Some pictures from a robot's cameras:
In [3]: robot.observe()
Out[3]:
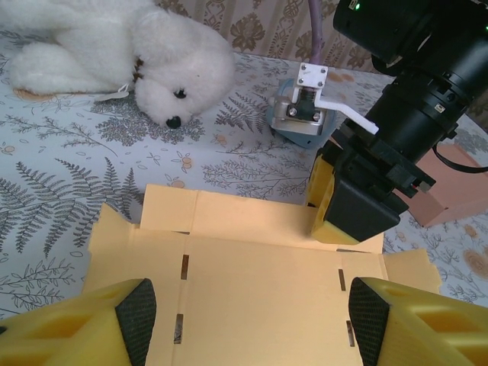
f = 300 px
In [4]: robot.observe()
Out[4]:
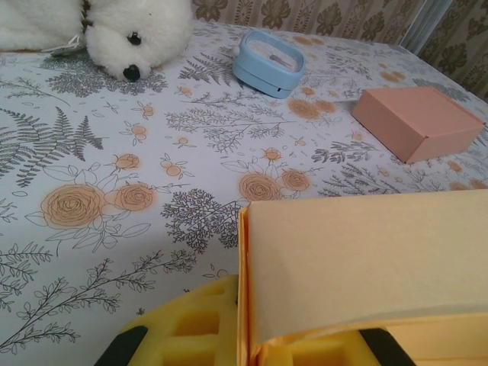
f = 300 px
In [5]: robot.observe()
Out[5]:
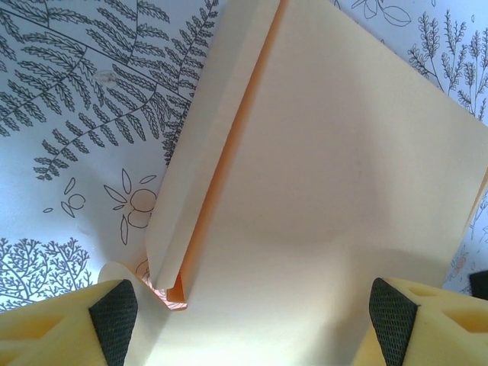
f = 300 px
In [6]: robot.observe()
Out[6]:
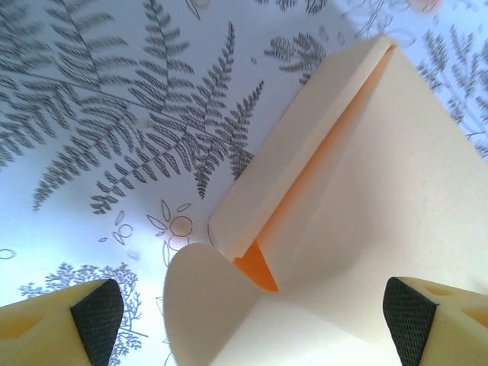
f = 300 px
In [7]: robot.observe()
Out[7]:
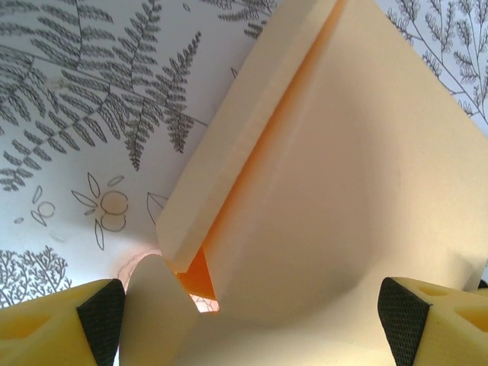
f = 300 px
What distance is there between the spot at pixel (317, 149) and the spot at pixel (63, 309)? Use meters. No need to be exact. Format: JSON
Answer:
{"value_m": 0.08}
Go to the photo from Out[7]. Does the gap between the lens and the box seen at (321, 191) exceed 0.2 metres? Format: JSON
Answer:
{"value": false}
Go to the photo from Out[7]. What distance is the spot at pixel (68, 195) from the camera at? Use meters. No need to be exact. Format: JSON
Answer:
{"value_m": 0.12}
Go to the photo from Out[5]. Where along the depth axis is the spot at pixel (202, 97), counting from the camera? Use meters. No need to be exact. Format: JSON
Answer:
{"value_m": 0.10}
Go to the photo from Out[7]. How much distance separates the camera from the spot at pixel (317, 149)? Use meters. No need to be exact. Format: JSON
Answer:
{"value_m": 0.09}
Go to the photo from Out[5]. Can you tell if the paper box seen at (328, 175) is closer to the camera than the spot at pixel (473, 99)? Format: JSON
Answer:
{"value": true}
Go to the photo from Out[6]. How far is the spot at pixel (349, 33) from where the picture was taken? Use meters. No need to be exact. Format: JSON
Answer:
{"value_m": 0.15}
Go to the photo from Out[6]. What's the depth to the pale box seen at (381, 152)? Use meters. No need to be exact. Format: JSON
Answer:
{"value_m": 0.11}
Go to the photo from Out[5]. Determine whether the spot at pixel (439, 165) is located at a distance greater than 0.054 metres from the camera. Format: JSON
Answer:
{"value": true}
